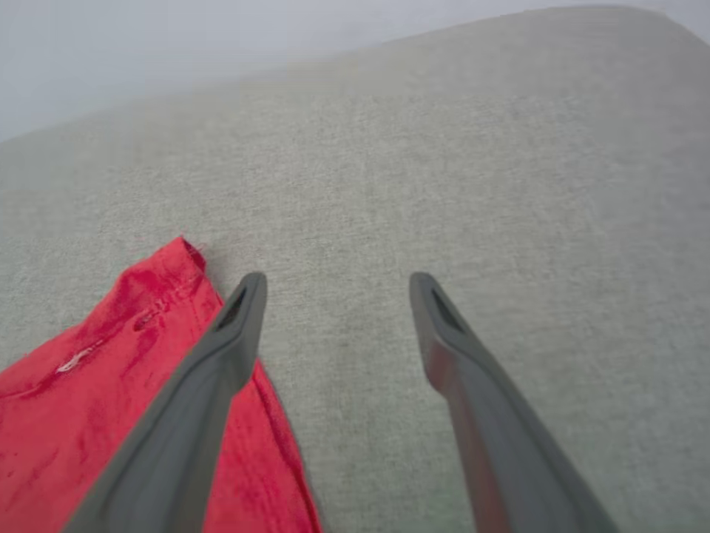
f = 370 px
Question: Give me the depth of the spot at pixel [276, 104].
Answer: Maybe 26.9 cm.

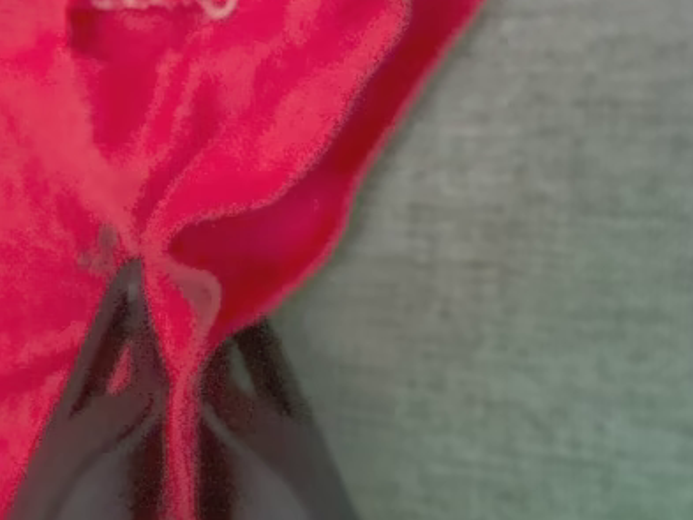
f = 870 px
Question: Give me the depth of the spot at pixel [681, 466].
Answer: Maybe 9.1 cm.

